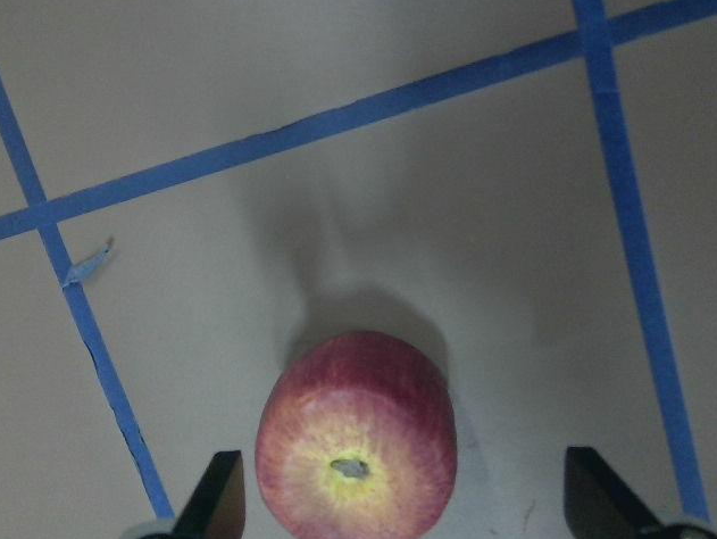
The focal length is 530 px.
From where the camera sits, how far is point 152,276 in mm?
231

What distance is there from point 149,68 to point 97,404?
0.153 m

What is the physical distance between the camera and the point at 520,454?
0.750 ft

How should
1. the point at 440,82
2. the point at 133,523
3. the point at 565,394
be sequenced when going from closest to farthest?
1. the point at 440,82
2. the point at 565,394
3. the point at 133,523

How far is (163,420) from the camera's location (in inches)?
9.66

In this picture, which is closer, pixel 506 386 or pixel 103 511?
pixel 506 386

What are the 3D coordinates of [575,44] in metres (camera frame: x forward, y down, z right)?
(0.191, -0.081, 0.079)

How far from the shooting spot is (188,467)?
0.249 meters

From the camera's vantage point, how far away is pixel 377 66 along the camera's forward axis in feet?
0.656

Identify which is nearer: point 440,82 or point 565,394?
point 440,82

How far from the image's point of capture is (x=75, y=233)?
23.1cm

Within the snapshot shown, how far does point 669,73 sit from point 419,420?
153 millimetres

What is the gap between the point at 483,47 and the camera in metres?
0.194

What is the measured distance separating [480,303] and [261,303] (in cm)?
9.2

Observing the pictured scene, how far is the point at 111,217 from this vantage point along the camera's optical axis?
227 mm

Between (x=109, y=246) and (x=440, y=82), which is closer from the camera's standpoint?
(x=440, y=82)

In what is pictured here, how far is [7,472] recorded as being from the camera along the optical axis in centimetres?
26.2

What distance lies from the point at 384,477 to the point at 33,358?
17.8 cm

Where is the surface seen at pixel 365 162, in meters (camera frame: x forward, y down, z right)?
(0.209, -0.043, 0.003)

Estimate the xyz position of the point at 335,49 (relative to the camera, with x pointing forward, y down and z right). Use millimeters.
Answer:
(201, -84, -9)

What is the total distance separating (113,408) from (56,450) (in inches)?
1.57

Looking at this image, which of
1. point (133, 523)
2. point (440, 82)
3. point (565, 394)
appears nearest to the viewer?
point (440, 82)

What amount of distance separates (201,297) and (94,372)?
6.6 centimetres
